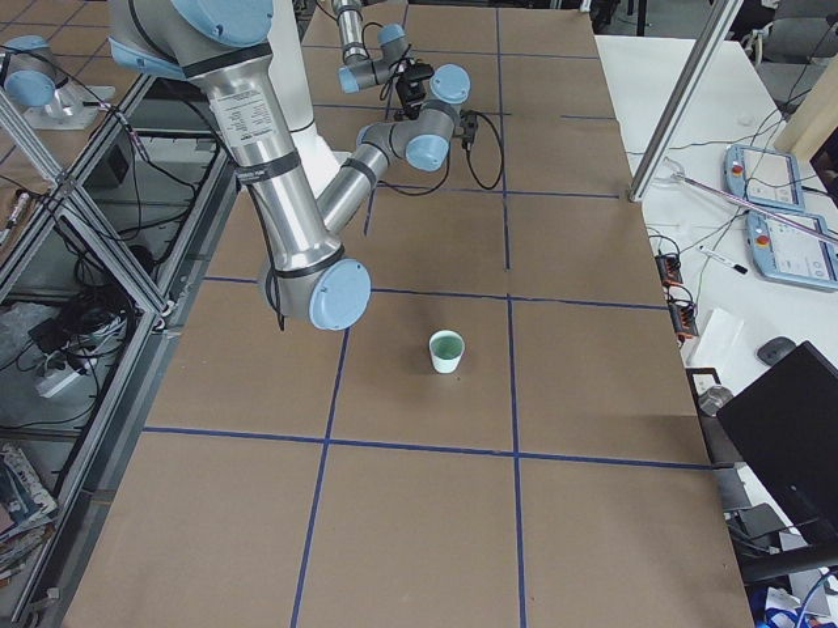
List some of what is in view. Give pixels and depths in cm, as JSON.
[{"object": "black computer mouse", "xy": [775, 348], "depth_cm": 122.4}, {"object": "white power strip", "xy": [47, 381], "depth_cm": 186.7}, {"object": "black laptop", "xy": [784, 424], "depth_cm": 82.7}, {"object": "white paper sheet", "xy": [716, 346], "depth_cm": 126.2}]
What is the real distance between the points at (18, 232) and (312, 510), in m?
1.220
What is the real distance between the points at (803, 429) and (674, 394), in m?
0.298
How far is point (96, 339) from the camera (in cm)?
197.7
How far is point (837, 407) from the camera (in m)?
0.733
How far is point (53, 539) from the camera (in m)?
1.594
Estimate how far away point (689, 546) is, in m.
0.909
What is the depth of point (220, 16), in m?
0.546
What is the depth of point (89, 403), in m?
1.845
